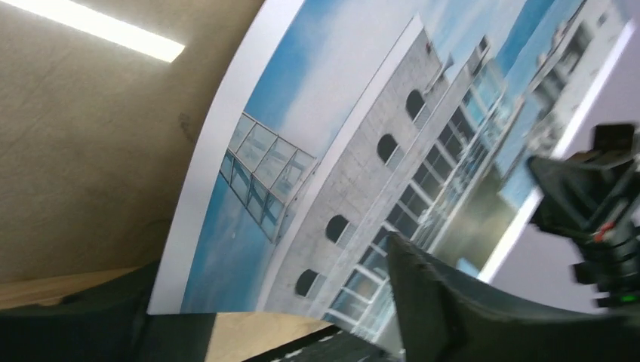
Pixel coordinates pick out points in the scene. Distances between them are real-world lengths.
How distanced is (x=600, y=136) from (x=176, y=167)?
1.444 ft

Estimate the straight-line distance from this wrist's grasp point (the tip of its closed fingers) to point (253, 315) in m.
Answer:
0.087

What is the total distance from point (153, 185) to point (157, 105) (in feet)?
0.099

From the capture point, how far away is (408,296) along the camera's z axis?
111 mm

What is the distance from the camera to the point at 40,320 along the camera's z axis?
0.159 ft

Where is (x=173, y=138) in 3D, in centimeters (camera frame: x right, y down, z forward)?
(-5.7, -1.7, 12.2)

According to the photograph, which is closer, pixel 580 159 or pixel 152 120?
pixel 152 120

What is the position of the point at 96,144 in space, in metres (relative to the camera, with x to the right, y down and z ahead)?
(-0.074, -0.013, 0.104)

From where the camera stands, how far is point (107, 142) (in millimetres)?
106

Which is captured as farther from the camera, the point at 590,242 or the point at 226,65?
the point at 590,242

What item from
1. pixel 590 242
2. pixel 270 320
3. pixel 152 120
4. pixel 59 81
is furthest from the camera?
pixel 590 242

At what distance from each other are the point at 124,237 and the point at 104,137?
0.039m

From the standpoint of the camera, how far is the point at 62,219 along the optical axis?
0.344 ft

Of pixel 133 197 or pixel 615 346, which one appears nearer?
pixel 615 346

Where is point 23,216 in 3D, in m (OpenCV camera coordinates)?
(-0.092, 0.010, 0.097)

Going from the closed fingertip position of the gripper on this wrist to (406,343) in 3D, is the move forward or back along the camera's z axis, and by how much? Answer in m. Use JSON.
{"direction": "back", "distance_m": 0.034}

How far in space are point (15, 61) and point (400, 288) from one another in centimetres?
13.6

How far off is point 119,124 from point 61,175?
0.023m

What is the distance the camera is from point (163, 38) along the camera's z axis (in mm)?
107

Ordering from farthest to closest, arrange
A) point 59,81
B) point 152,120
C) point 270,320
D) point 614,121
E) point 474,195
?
point 614,121 → point 474,195 → point 270,320 → point 152,120 → point 59,81

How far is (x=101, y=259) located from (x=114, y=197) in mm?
25

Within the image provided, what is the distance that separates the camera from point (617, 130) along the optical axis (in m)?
0.352

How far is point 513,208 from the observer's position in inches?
11.34

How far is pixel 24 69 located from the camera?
8.6 cm

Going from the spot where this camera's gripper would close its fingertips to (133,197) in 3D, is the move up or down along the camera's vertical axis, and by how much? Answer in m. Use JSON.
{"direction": "up", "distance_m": 0.019}

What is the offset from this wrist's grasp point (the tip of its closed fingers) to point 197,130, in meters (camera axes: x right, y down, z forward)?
(-0.043, -0.045, -0.020)

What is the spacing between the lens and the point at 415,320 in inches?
4.06
